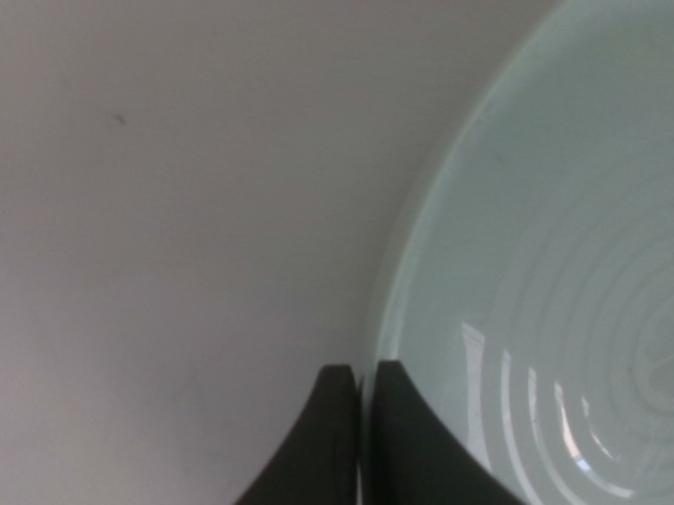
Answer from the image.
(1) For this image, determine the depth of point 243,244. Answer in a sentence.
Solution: The picture puts point 243,244 at a depth of 144 mm.
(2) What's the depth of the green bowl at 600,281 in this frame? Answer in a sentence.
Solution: The green bowl at 600,281 has a depth from the camera of 141 mm.
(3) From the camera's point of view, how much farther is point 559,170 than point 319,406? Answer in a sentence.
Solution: Point 559,170 sits deeper in the scene than point 319,406, by 36 mm.
